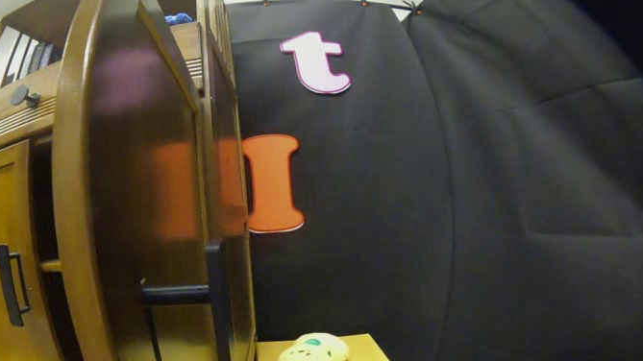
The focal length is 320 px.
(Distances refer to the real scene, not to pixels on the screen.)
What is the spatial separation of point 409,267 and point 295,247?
370mm

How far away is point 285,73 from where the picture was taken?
0.95 metres

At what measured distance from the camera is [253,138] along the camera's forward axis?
2.974 ft

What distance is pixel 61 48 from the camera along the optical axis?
1.884ft

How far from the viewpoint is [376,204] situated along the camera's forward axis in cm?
93.0

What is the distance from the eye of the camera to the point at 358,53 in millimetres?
1007

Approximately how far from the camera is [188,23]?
394 mm

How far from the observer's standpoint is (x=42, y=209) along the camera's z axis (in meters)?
0.33

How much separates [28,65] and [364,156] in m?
1.04

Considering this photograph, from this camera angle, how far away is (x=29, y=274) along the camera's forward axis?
0.28m

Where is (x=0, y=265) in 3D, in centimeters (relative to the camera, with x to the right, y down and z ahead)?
(-45.7, 10.6, 24.3)

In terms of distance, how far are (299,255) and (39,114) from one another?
779 mm

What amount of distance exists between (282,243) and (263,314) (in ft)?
0.87

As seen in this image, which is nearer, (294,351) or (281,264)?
(294,351)

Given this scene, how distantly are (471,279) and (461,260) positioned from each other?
76 millimetres

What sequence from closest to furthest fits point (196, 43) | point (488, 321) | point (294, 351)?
point (196, 43) < point (294, 351) < point (488, 321)

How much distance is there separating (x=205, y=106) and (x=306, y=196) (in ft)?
1.91

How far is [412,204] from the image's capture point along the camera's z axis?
93.7cm

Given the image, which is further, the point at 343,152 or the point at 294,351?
the point at 343,152

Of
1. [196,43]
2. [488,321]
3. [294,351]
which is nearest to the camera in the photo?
[196,43]

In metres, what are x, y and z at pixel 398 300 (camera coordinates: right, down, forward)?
(0.263, 0.405, 0.888)

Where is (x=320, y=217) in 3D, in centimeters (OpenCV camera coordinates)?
(-0.2, 12.3, 90.8)

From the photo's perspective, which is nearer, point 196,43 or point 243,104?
point 196,43
